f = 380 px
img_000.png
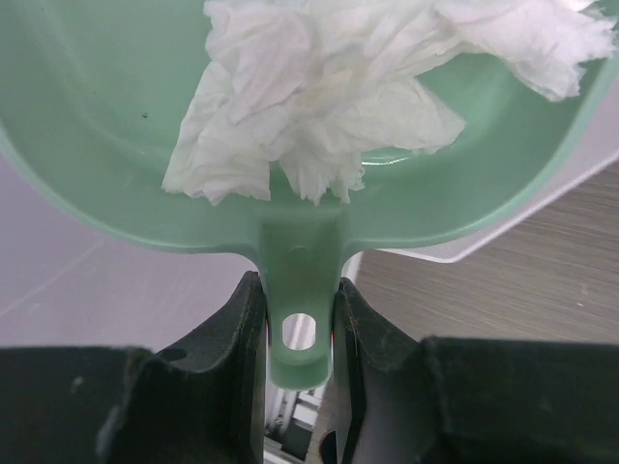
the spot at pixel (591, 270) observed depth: 41 cm
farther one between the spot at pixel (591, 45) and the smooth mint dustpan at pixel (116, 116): The smooth mint dustpan at pixel (116, 116)
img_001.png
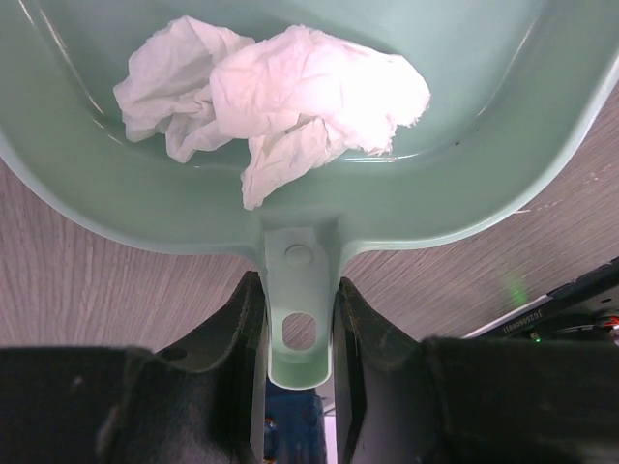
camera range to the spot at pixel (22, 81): 9 cm
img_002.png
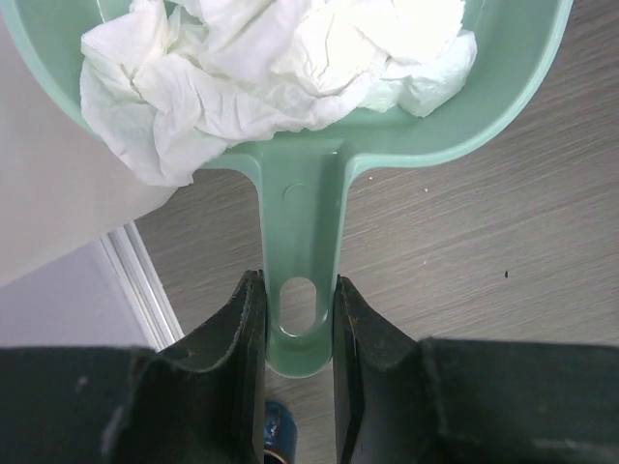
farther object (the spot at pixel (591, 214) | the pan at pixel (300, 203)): The spot at pixel (591, 214)
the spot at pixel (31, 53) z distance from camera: 9 cm
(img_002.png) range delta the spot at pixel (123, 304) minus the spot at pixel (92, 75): 31 cm
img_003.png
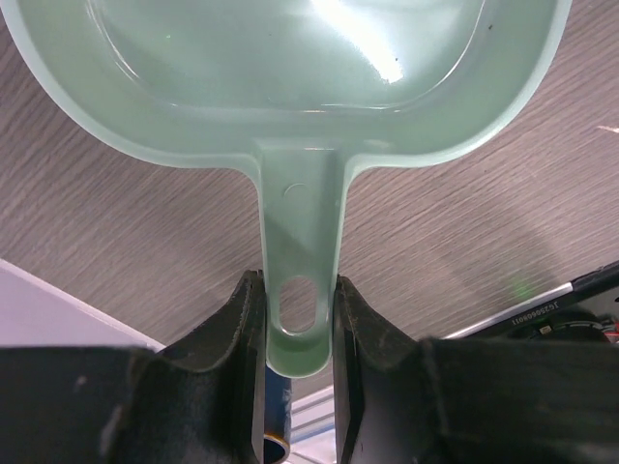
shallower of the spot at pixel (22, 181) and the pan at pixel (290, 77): The pan at pixel (290, 77)
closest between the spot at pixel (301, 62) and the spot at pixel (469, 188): The spot at pixel (301, 62)
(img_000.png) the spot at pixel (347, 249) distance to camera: 11 cm
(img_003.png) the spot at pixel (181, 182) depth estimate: 20 cm
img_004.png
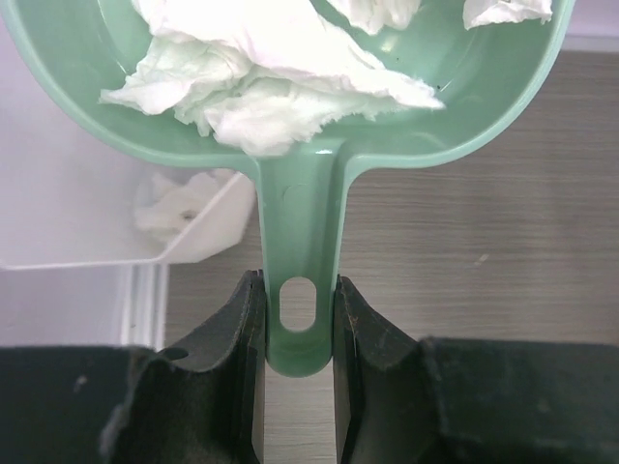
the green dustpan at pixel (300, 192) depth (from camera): 11 cm
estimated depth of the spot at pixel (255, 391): 9 cm
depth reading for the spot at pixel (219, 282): 50 cm
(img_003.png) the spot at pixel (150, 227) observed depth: 22 cm
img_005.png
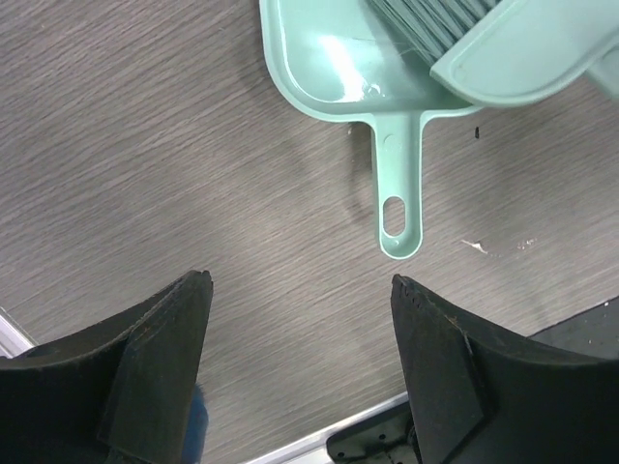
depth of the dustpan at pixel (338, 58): 22 cm
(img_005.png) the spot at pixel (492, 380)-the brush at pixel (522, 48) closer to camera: The spot at pixel (492, 380)
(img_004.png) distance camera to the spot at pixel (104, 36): 11 cm
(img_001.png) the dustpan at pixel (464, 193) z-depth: 11 cm
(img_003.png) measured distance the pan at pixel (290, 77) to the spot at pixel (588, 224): 21 cm
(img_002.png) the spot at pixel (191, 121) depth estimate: 10 cm
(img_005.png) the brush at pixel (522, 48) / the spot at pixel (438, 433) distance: 18 cm
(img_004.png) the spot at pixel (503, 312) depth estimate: 52 cm
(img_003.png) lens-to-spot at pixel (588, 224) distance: 23 cm
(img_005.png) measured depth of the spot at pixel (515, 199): 26 cm
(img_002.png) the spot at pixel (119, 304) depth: 41 cm
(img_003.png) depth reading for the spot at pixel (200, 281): 25 cm
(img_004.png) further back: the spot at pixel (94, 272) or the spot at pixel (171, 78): The spot at pixel (94, 272)
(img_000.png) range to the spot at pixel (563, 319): 42 cm
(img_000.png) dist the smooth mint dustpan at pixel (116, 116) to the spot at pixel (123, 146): 1 cm
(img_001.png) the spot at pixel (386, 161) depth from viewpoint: 13 cm
